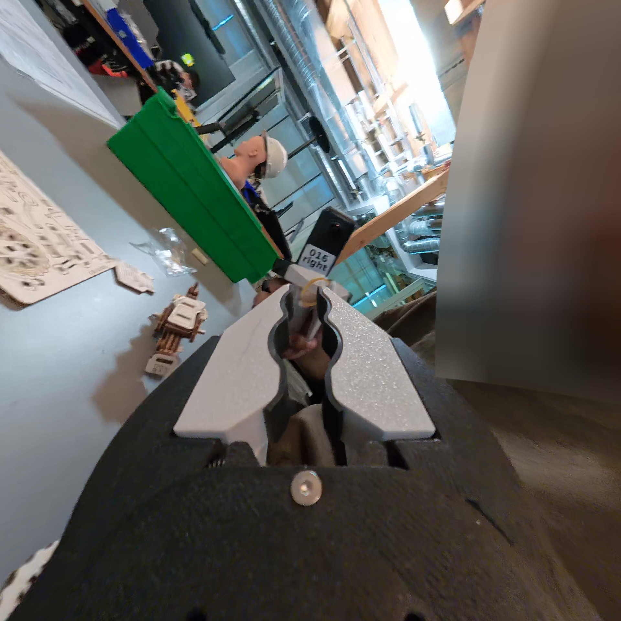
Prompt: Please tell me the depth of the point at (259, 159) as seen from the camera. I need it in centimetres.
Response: About 156.6 cm

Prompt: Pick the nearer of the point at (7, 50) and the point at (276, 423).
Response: The point at (276, 423)

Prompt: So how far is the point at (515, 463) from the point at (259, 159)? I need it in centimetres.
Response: About 177.7 cm

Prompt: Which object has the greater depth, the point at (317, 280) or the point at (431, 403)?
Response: The point at (317, 280)

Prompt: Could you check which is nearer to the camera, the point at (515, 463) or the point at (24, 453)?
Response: The point at (24, 453)

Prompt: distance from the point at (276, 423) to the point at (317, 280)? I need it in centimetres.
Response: About 11.7 cm

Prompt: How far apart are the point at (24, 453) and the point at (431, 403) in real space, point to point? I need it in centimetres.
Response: About 14.0 cm

